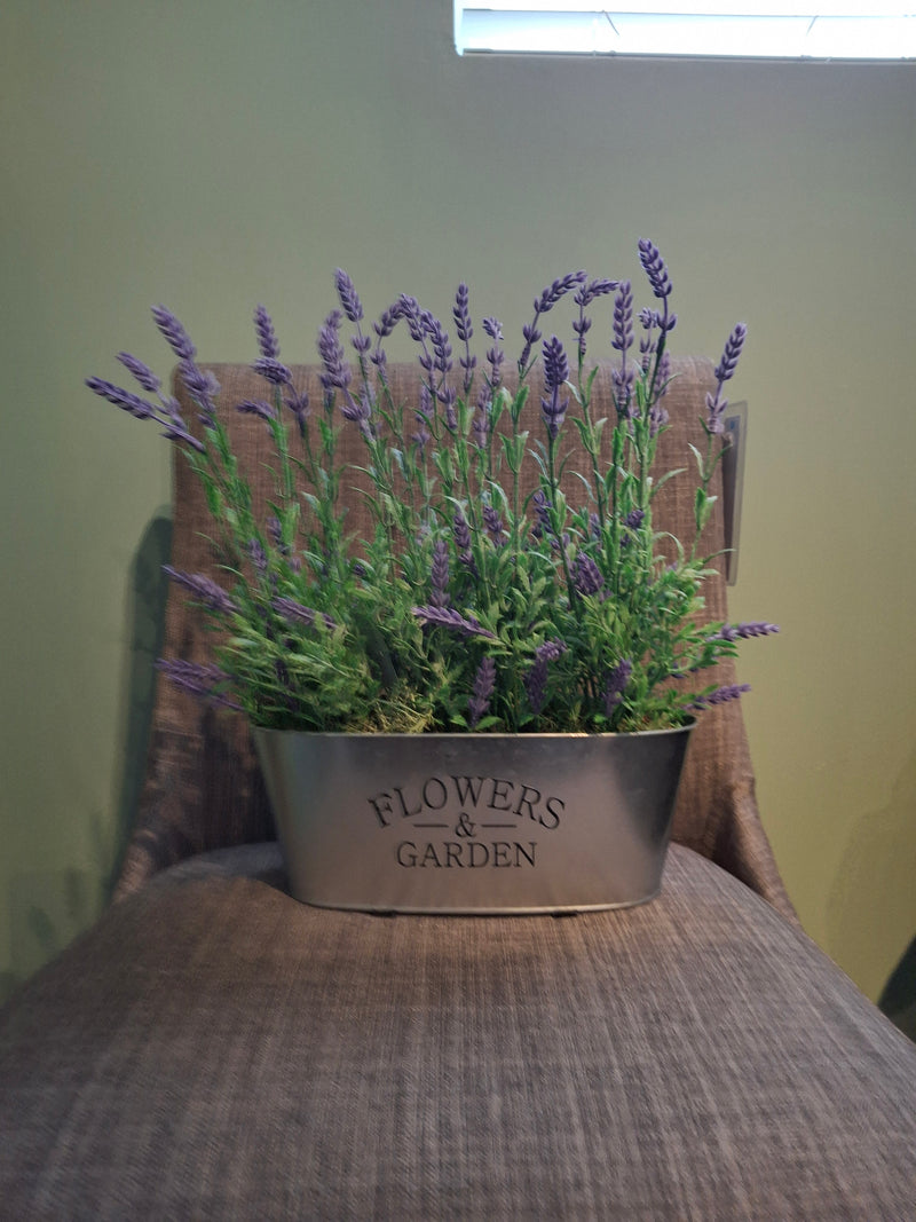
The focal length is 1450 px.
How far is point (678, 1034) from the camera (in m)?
0.783
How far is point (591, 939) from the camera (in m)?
0.872
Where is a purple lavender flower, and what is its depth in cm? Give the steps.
Location: (147, 411)
Endpoints: (87, 378), (204, 448)
Apparent span = sqrt((204 - 87)^2 + (448 - 378)^2) = 136 px
Physical span ≈ 8.1 cm
Distance = focal length * physical span / apparent span = 1450 * 8.1 / 136 = 86.4 cm
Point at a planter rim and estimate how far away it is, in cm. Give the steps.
Location: (474, 734)
Endpoints: (254, 731), (694, 724)
Apparent span = sqrt((694 - 254)^2 + (731 - 724)^2) = 440 px
Physical span ≈ 26.6 cm
Distance = focal length * physical span / apparent span = 1450 * 26.6 / 440 = 87.7 cm
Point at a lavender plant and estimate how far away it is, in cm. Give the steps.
Location: (453, 529)
Endpoints: (87, 383), (697, 539)
Apparent span = sqrt((697 - 87)^2 + (539 - 383)^2) = 630 px
Physical span ≈ 39.2 cm
Distance = focal length * physical span / apparent span = 1450 * 39.2 / 630 = 90.2 cm
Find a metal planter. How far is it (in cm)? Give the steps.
Location: (474, 818)
Endpoints: (276, 818), (669, 821)
Apparent span = sqrt((669 - 276)^2 + (821 - 818)^2) = 393 px
Physical span ≈ 24.1 cm
Distance = focal length * physical span / apparent span = 1450 * 24.1 / 393 = 88.9 cm
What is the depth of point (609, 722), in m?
0.900
